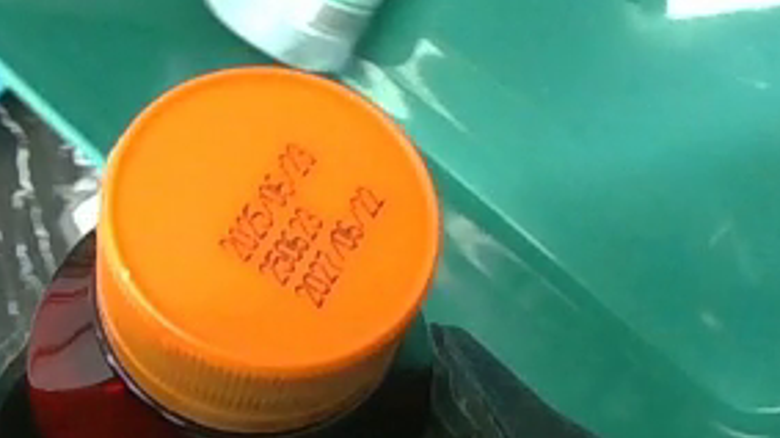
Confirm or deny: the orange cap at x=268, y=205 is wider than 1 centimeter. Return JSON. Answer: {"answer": true}
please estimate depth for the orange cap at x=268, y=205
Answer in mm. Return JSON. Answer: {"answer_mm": 90}
